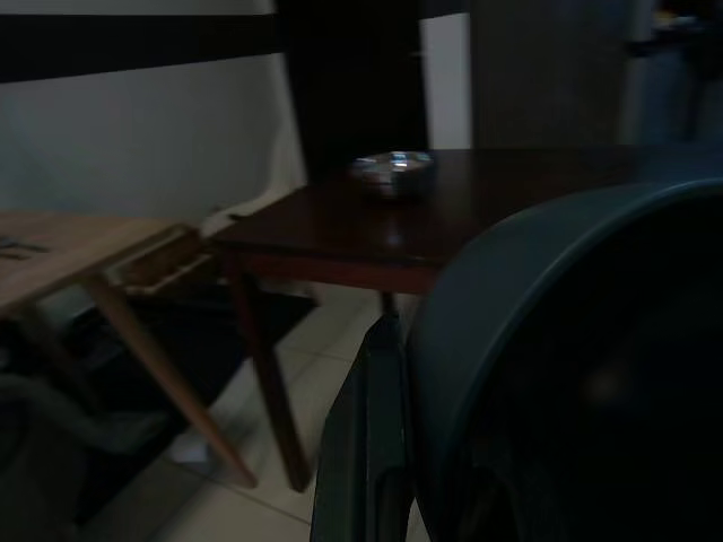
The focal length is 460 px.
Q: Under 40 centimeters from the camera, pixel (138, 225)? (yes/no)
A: No
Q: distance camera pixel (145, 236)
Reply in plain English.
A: From the viewpoint of this photo, pixel (145, 236) is 81.2 centimeters away.
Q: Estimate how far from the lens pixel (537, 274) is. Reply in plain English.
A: From where the picture was taken, pixel (537, 274) is about 6.7 centimeters away.
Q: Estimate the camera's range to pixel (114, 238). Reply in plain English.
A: The distance from the camera to pixel (114, 238) is 83.0 centimeters.
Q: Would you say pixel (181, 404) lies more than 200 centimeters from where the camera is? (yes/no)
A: No
